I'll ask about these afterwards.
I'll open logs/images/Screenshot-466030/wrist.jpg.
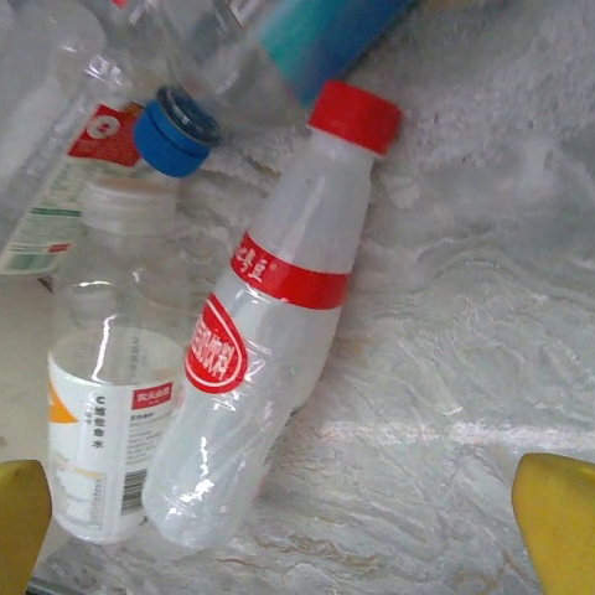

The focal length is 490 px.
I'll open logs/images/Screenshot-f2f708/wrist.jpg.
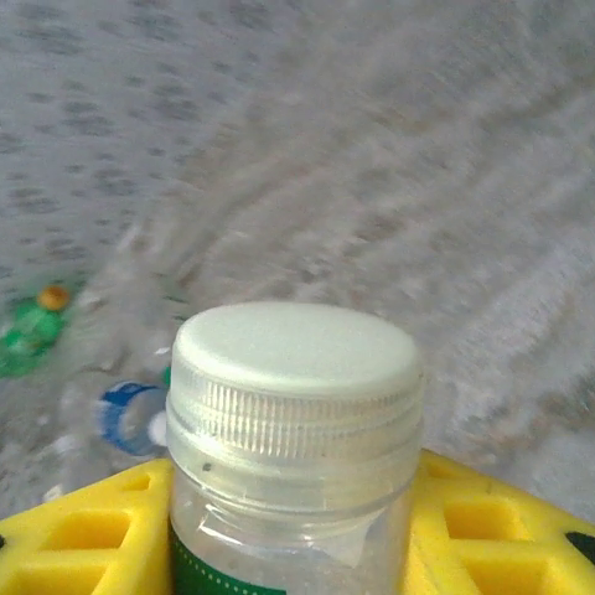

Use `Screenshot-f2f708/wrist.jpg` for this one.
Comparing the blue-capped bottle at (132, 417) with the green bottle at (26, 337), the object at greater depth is the green bottle.
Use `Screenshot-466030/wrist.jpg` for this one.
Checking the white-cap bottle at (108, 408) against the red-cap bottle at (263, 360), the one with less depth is the red-cap bottle.
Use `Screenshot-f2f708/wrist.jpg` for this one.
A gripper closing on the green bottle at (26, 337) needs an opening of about 6.1 cm.
